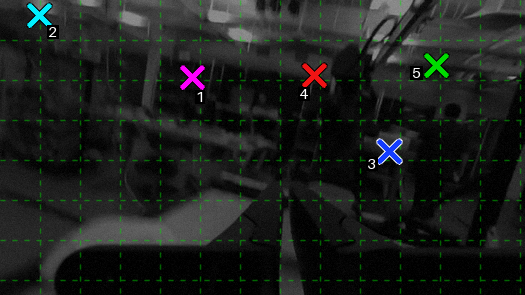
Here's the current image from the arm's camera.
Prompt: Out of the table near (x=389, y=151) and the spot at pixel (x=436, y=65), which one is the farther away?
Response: the spot at pixel (x=436, y=65)

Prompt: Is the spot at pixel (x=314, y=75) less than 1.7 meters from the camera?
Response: no

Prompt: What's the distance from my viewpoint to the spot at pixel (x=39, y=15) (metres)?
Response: roughly 3.3 meters

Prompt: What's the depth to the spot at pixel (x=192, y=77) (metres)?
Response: roughly 4.3 meters

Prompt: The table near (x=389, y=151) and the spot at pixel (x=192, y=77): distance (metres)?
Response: roughly 3.3 meters

